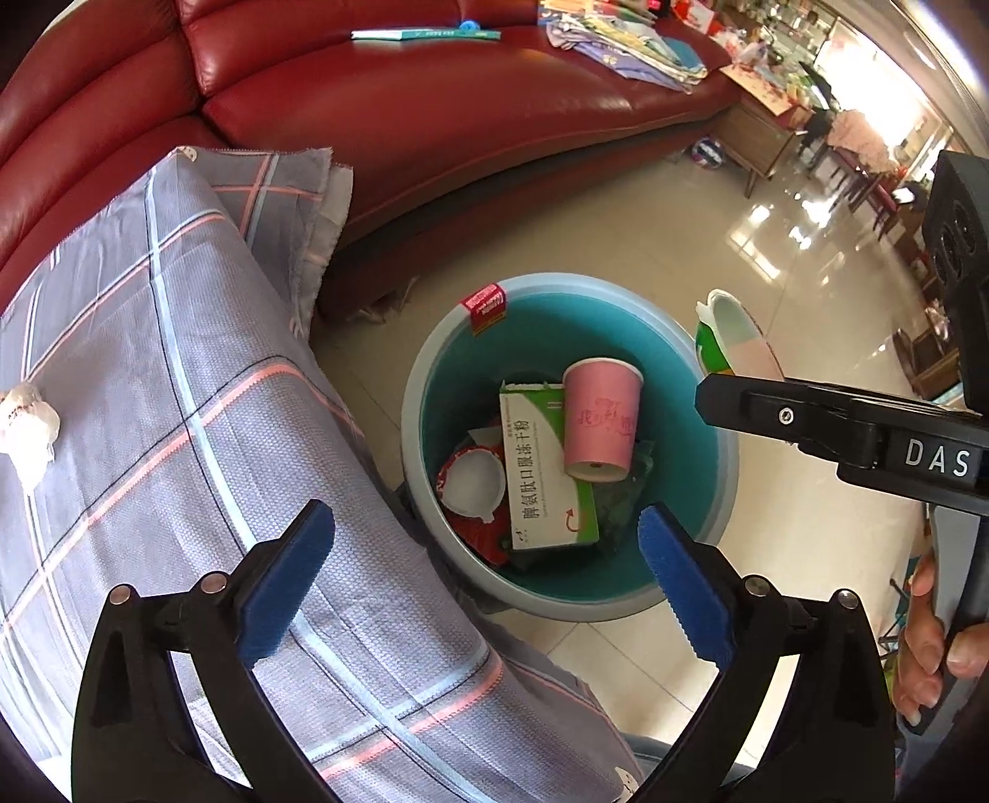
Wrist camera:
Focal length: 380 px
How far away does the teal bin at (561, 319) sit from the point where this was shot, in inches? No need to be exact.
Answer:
11 inches.
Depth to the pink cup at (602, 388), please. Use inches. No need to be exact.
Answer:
11 inches.
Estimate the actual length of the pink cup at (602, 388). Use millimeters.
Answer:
100 millimeters.
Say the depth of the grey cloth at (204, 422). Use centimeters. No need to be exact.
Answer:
14 centimeters.
